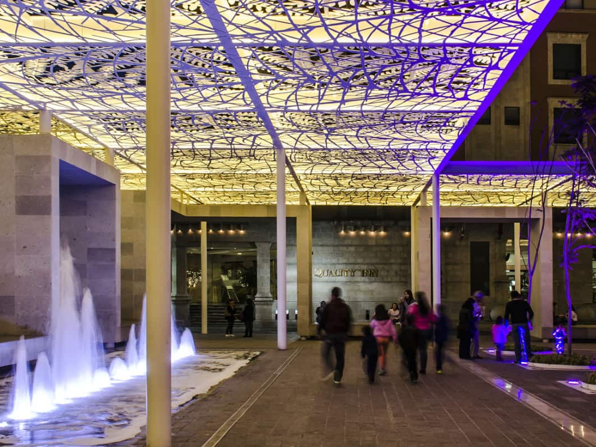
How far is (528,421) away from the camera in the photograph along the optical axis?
954cm

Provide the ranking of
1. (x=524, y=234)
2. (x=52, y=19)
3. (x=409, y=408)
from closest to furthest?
(x=409, y=408) → (x=52, y=19) → (x=524, y=234)

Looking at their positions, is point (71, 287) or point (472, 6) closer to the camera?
point (472, 6)

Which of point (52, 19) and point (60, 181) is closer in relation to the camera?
point (52, 19)

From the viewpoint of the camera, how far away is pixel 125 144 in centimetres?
2293

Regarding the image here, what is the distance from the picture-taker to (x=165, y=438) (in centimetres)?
743

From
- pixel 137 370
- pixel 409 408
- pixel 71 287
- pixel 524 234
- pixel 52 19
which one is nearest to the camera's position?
pixel 409 408

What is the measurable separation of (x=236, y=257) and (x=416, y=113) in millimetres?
24825

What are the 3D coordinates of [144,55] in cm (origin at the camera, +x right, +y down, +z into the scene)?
(-270, -296, 1452)

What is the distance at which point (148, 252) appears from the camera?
7.45 meters

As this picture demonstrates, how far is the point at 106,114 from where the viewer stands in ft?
62.2

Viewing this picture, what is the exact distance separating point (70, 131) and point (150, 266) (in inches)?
640

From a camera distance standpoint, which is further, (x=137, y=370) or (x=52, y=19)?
(x=137, y=370)

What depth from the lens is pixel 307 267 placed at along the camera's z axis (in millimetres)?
28076

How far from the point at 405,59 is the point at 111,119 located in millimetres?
8069

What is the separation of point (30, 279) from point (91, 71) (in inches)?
191

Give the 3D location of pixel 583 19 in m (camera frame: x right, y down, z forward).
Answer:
(12.48, -8.91, 35.74)

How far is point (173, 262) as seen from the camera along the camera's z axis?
3898 centimetres

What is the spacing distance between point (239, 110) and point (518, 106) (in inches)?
834

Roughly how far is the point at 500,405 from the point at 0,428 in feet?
20.6

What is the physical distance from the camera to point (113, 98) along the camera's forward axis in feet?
57.2

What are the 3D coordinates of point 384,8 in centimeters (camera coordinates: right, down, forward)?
(128, -321, 1225)

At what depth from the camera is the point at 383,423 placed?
371 inches
